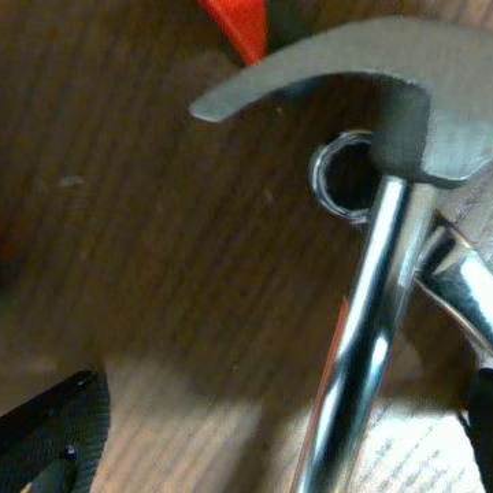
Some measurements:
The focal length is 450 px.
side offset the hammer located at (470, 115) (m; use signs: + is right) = +0.027
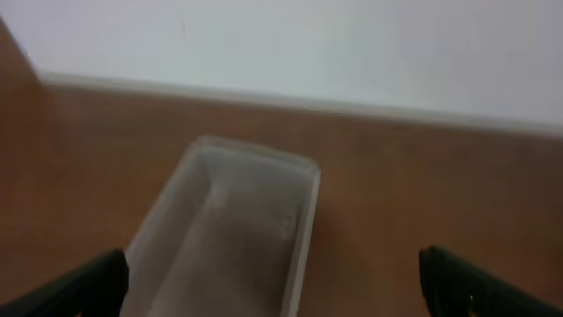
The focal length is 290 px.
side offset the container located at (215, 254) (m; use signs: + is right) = -0.096
